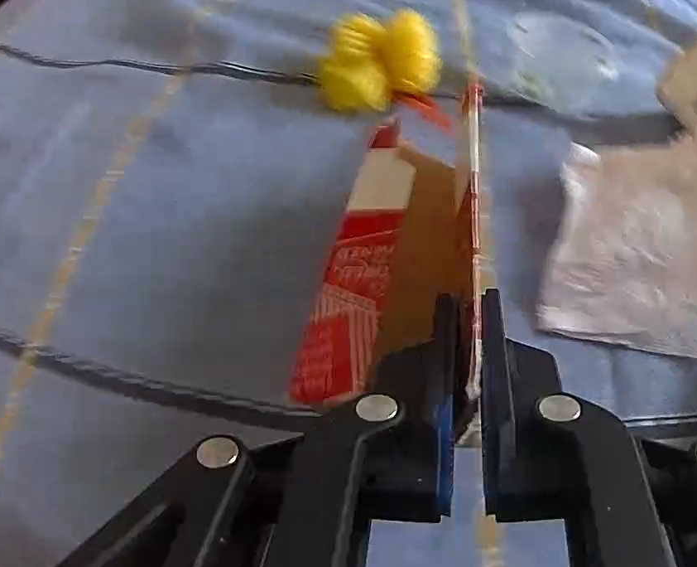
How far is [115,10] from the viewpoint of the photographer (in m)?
0.276

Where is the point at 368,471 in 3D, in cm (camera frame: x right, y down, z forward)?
(0.2, 2.8, 7.4)

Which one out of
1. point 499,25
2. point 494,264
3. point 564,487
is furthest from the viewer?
point 499,25

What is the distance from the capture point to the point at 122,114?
22.0 centimetres

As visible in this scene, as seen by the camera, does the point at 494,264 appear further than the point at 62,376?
Yes

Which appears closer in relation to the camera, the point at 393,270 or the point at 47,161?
the point at 393,270

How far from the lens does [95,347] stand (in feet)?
0.514

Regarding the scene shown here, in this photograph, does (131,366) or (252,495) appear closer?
(252,495)

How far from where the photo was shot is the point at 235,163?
20.3cm

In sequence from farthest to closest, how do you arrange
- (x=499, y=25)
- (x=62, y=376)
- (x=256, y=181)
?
(x=499, y=25), (x=256, y=181), (x=62, y=376)

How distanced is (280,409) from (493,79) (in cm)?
19.0

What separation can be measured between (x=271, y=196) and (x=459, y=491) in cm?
12.4

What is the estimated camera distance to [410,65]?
0.212 metres

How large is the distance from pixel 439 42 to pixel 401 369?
22.3 cm

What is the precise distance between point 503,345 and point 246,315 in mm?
96

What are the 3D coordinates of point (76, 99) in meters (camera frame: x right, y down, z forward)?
(-0.147, -0.084, 0.226)

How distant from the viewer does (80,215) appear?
0.613ft

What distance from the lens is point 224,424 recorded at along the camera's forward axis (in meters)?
0.146

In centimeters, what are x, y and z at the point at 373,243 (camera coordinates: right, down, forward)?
(0.8, -1.3, 16.4)

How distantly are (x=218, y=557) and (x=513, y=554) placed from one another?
0.093m

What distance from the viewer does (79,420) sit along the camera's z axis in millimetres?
142

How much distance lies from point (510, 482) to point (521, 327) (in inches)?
4.01

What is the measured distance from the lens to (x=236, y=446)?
7.7 cm
